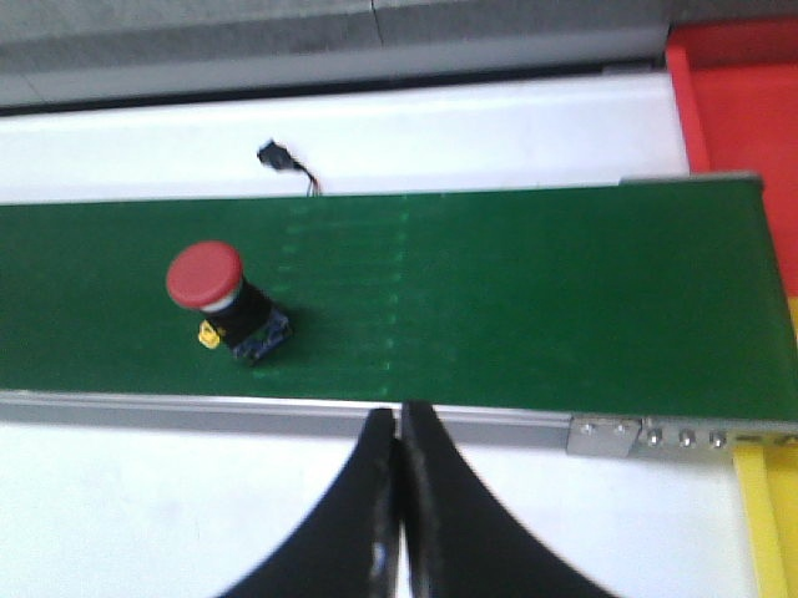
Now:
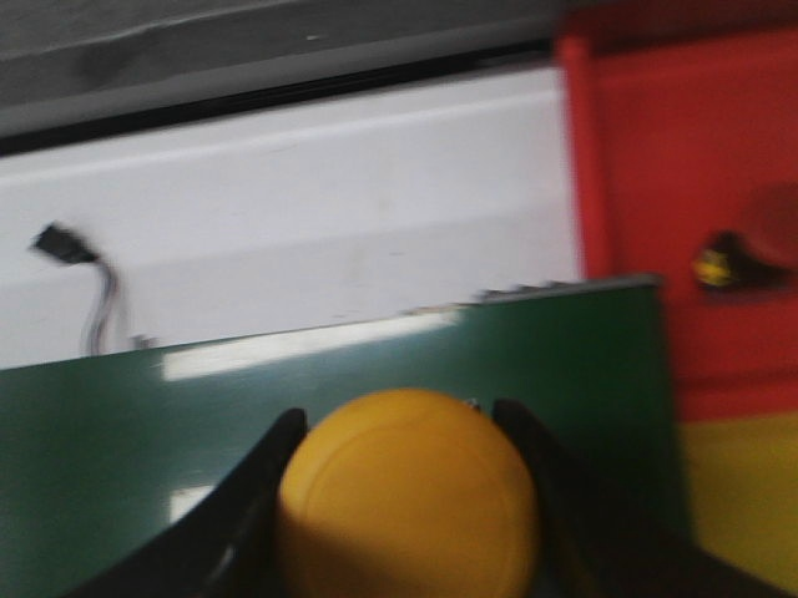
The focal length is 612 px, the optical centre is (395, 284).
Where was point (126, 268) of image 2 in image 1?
[323, 178]
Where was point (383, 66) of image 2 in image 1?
[532, 63]
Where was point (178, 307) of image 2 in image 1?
hidden
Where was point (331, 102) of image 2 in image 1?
[488, 85]
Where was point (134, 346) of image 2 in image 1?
hidden
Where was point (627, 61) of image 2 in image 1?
[719, 75]
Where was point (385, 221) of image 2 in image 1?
[524, 162]
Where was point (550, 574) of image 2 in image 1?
on the gripper
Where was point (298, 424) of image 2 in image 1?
on the gripper
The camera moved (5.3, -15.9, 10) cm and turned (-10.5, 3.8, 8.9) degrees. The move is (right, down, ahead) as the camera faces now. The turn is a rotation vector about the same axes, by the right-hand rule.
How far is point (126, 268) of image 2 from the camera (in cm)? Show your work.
Same point in image 1: (323, 178)
Lens distortion: small
Corrected for the turn = (323, 178) rotated by (10.5, -3.8, -8.9) degrees = (251, 73)
Parallax in y = 73 - 268 = -195 px
Pixels from centre = 73 - 284 = -211 px
Depth = (focal length · move down - pixels from centre · move ahead) / parallax = (612 · (-15.9) - (-211) · 10) / (-195) = (-9730.8 - (-2110)) / (-195) = -7620.8 / (-195) = 39.1 cm
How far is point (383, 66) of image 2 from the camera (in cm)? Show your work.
Same point in image 1: (532, 63)
Lens distortion: small
Corrected for the turn = (532, 63) rotated by (10.5, -3.8, -8.9) degrees = (453, -88)
Parallax in y = -88 - 66 = -154 px
Pixels from centre = -88 - 284 = -372 px
Depth = (focal length · move down - pixels from centre · move ahead) / parallax = (612 · (-15.9) - (-372) · 10) / (-154) = (-9730.8 - (-3720)) / (-154) = -6010.8 / (-154) = 39.0 cm
